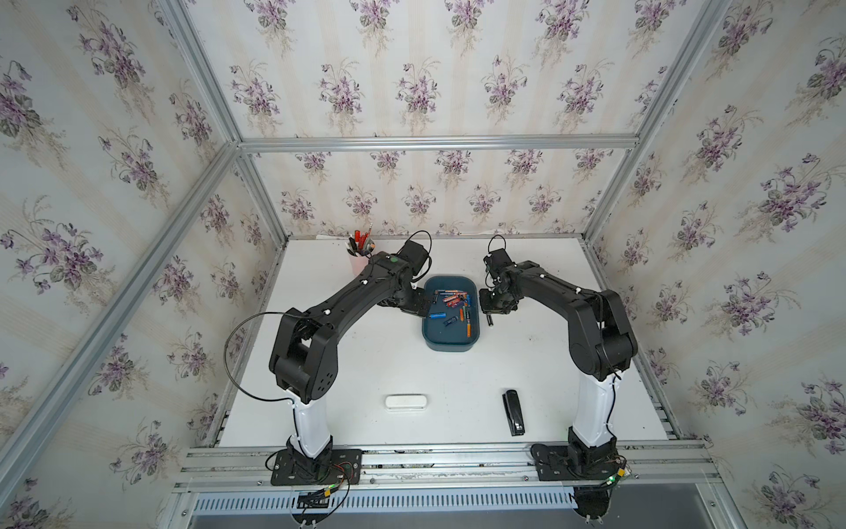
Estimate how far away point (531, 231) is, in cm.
126.1
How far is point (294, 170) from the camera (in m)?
1.049
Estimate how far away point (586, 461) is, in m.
0.655
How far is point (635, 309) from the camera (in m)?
1.034
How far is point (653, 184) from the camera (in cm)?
95.5
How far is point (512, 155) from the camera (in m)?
1.032
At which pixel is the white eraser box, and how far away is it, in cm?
(400, 402), 80.9 cm
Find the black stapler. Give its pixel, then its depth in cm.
(513, 407), 80.7 cm
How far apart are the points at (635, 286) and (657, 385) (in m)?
0.302
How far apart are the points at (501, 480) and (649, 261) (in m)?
0.759
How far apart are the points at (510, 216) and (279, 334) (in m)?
0.957
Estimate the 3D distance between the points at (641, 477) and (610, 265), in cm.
68.2
